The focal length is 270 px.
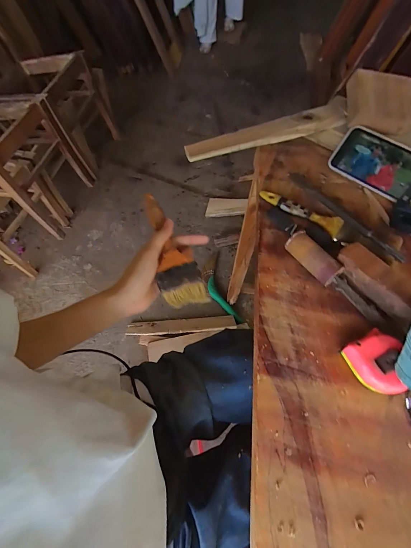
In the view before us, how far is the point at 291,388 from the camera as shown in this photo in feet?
1.047

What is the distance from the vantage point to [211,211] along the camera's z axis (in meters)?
1.558

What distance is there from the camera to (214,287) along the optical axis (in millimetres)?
1341

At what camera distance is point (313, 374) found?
0.327 meters

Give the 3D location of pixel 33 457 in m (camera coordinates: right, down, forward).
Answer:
(-0.126, 0.134, 0.195)

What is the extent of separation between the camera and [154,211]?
0.370m

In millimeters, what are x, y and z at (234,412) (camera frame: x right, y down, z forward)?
(56, 265, 512)

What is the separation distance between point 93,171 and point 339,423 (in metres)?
1.527

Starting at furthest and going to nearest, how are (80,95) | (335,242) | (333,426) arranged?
(80,95)
(335,242)
(333,426)

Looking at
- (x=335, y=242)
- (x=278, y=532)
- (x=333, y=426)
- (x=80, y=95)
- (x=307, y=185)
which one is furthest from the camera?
(x=80, y=95)

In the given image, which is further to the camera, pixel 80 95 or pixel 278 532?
pixel 80 95

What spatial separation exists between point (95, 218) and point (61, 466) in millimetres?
1548

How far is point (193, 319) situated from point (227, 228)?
58.4 cm

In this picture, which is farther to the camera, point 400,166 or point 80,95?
point 80,95

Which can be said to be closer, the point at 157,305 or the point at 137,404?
the point at 137,404

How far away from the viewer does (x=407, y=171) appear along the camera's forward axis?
43.9 cm

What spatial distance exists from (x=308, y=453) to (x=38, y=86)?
1.791 m

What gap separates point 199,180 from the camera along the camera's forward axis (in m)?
1.713

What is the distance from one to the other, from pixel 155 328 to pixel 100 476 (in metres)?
0.983

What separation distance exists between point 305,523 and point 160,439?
19.9 centimetres

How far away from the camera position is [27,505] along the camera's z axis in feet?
0.618

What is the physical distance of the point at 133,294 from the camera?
1.106 feet

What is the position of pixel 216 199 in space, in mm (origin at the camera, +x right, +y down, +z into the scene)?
(67, -445, 1591)
